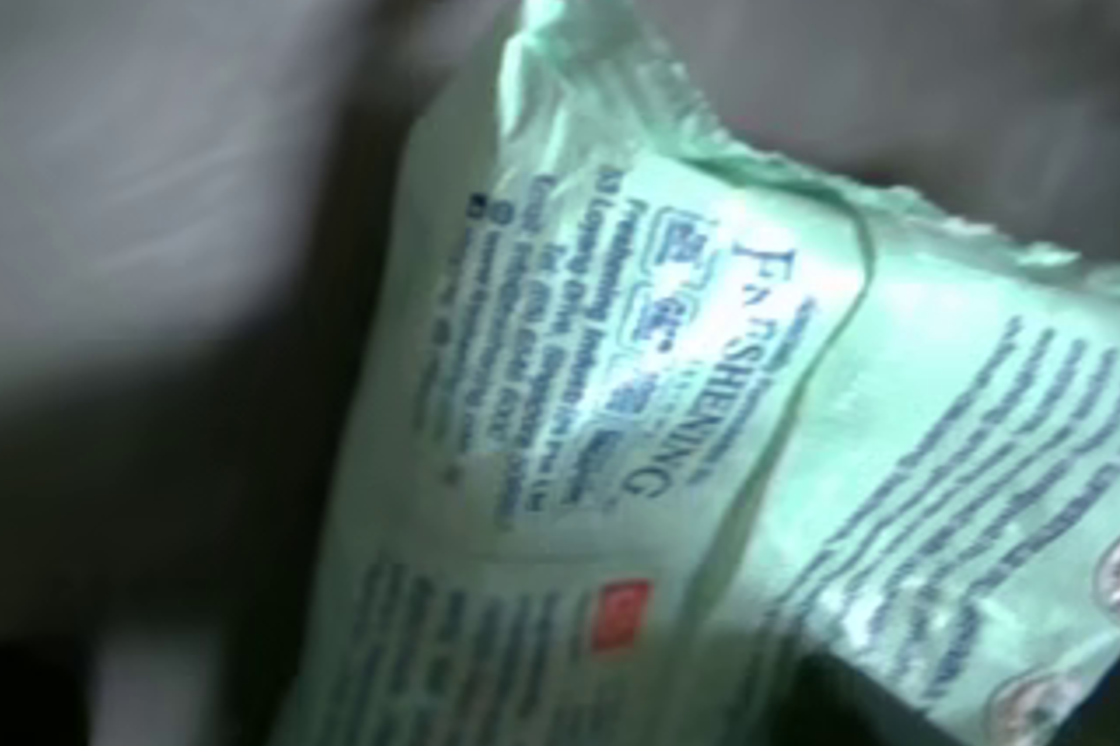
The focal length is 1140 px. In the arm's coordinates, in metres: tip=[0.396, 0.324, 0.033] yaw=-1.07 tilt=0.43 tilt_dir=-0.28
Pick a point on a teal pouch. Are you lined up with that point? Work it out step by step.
Teal pouch: at (778, 506)
Spot straight below the gripper: (401, 703)
Gap right in the image: about 0.024 m
Gap up in the image: about 0.020 m
Image right, in the arm's axes = (cos(yaw), sin(yaw)) = (cos(-1.07), sin(-1.07)) = (0.480, -0.877)
Image up, in the arm's axes = (-sin(yaw), cos(yaw)) = (0.877, 0.480)
Move = gap right * image right + gap up * image up = 0.024 * (0.480, -0.877) + 0.020 * (0.877, 0.480) = (0.029, -0.011) m
New position = tip + move = (0.396, 0.324) + (0.029, -0.011) = (0.425, 0.313) m
Length of the move = sqrt(0.029^2 + (-0.011)^2) = 0.031 m
Lined up (within 0.02 m)? 0.031 >= 0.02, so no
